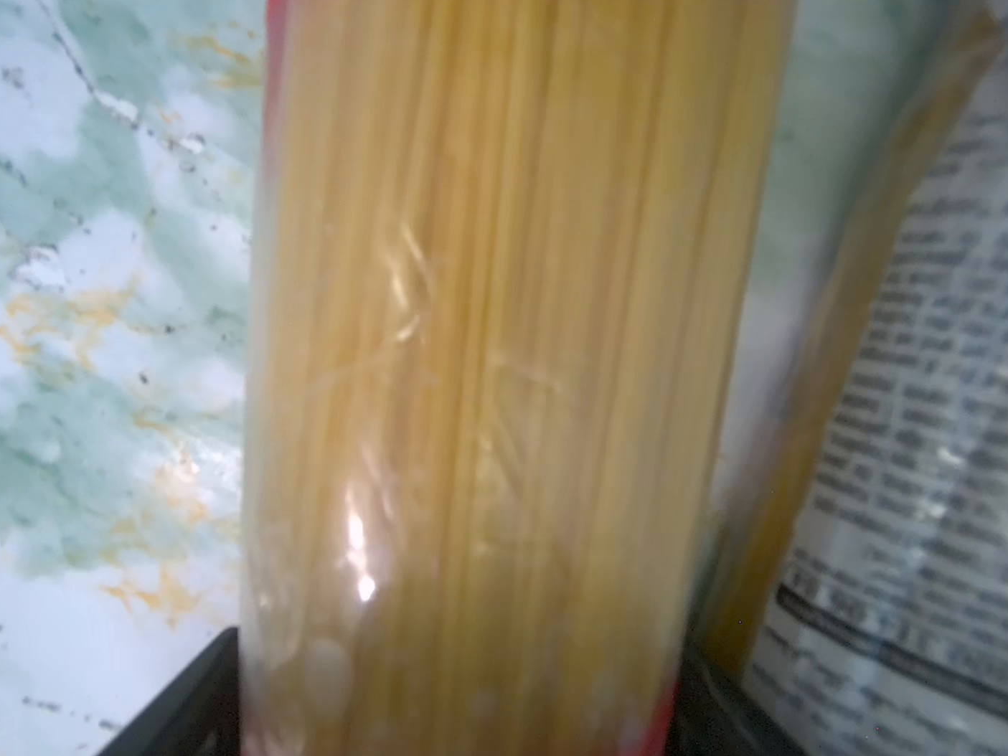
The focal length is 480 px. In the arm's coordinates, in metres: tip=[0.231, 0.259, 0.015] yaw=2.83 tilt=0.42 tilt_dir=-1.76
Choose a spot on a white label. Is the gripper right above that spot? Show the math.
White label: pixel (922, 665)
Going straight down, the gripper lands at: (438, 634)
Offset right in the picture ≈ 0.069 m
Offset up in the picture ≈ 0.015 m (as if seen from straight overhead; perspective puts the point's pixel below the landing spot)
Picture right, in the arm's axes = (cos(yaw), sin(yaw)) = (cos(2.83), sin(2.83)) = (-0.952, 0.307)
Picture up, in the arm's axes = (-sin(yaw), cos(yaw)) = (-0.307, -0.952)
Move = offset right × picture right + offset up × picture up = 0.069 × (-0.952, 0.307) + 0.015 × (-0.307, -0.952) = (-0.070, 0.007) m
New position = tip + move = (0.231, 0.259) + (-0.070, 0.007) = (0.161, 0.266) m
Length of the move = √((-0.070)² + 0.007²) = 0.070 m
Lined up (within 0.02 m)? 0.070 ≥ 0.02, so no
